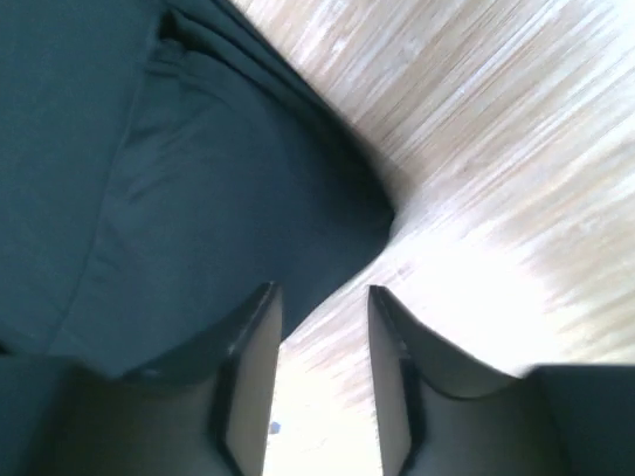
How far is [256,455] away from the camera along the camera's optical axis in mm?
107

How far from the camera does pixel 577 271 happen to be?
6.86 inches

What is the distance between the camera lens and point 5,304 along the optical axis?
36.2 cm

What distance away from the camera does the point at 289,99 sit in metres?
0.179

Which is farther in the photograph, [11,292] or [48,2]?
[11,292]

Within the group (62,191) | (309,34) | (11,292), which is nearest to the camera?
(309,34)

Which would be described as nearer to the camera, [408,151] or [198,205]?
[408,151]

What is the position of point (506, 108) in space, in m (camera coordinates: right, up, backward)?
(0.064, 0.044, -0.153)

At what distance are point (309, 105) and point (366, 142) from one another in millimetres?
26

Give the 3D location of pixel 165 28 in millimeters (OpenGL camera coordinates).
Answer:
(-60, 83, -182)

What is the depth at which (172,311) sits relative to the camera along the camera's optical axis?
283mm

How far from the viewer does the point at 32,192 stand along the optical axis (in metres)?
0.273

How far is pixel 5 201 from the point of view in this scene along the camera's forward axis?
28.8 centimetres

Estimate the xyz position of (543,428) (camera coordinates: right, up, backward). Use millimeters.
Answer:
(18, -15, -35)

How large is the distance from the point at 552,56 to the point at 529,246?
0.231ft

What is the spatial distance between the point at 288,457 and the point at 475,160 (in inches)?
10.17

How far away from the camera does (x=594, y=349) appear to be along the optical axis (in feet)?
0.620

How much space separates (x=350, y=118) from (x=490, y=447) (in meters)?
0.147

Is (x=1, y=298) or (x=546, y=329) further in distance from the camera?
(x=1, y=298)

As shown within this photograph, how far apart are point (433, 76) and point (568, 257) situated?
86 mm

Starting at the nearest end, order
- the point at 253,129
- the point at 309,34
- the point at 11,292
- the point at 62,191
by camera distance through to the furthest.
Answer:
the point at 309,34, the point at 253,129, the point at 62,191, the point at 11,292

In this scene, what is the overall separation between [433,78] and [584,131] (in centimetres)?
5.3

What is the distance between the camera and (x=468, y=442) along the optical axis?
0.053 meters
